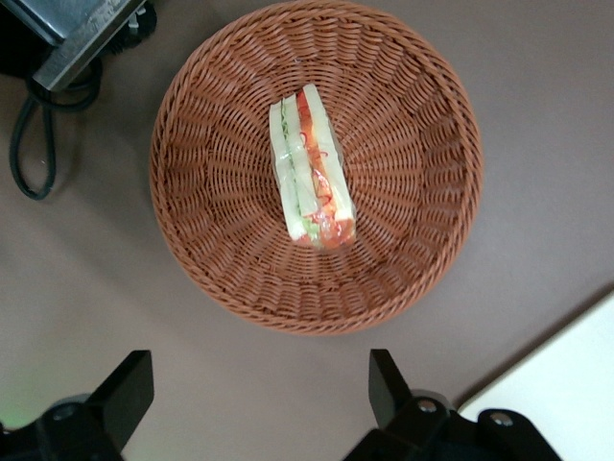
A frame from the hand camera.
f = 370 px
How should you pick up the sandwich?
Gently, without squashing it.
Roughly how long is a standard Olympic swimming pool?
An Olympic swimming pool is 50 metres long.
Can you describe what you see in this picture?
A wrapped sandwich lies in a round, reddish-brown wicker basket on a grey surface, with black gripper parts at the bottom and a black cable at the upper left.
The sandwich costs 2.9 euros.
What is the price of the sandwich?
2.9 euros
From the camera's point of view, is the sandwich @ x=309, y=168 or the basket @ x=403, y=86 farther away?
The basket.
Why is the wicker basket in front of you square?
The wicker basket is actually round, not square.
